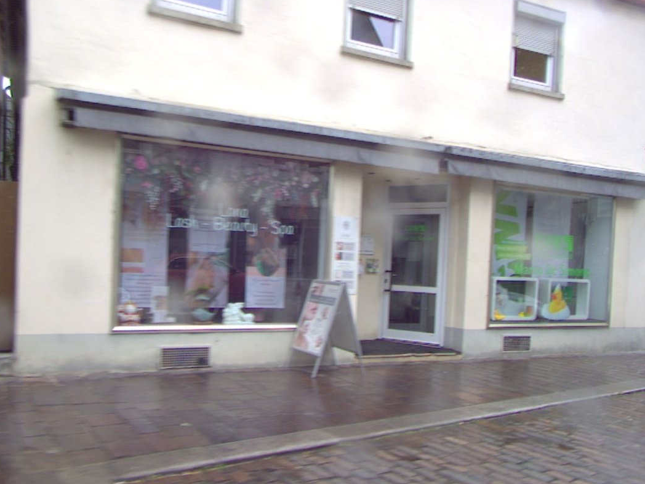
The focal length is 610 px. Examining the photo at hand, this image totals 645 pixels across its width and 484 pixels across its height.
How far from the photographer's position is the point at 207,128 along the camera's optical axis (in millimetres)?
7011

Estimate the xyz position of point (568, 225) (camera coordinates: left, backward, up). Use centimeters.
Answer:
(-458, -1229, 27)

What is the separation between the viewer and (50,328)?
6.26 m

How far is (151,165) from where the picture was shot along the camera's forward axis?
7045 millimetres

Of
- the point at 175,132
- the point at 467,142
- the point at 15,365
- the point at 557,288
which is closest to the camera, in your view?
the point at 15,365

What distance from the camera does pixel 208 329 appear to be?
7233 millimetres

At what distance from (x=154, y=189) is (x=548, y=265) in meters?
6.74

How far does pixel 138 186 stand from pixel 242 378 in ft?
8.83

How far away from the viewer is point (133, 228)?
293 inches

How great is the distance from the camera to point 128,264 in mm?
7399

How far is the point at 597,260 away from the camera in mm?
11278

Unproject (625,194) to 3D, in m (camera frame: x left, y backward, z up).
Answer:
(-5.15, -11.40, 0.76)

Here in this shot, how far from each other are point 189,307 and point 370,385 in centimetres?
396

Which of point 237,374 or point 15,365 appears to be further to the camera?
point 237,374

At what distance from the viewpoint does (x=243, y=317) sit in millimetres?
7523

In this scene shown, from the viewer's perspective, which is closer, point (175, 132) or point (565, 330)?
point (175, 132)

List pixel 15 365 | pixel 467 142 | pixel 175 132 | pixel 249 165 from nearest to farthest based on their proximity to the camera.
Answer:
pixel 15 365 < pixel 175 132 < pixel 249 165 < pixel 467 142

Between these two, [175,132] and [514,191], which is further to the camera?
[514,191]

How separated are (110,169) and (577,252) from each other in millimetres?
8942

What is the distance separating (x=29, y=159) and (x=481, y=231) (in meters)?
6.52

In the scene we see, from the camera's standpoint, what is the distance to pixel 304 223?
1066 centimetres

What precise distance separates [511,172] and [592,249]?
2867mm

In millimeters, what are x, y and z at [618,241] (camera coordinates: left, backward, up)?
(-5045, -11344, -6)
